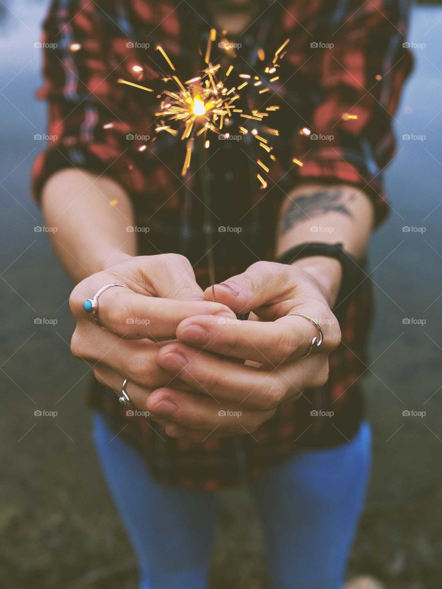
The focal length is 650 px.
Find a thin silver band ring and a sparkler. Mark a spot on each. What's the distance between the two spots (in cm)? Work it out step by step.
Thin silver band ring: at (94, 302), depth ≈ 32.1 cm
Sparkler: at (217, 113), depth ≈ 35.1 cm
Difference across the image ≈ 11.8 cm
Depth difference = 35.1 − 32.1 = 3.0 cm
Distance = √(difference across the image² + depth difference²) = √(11.8² + 3.0²) = 12.2 cm
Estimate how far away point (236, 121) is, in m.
0.358
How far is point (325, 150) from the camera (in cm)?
41.9
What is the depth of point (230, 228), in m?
0.423
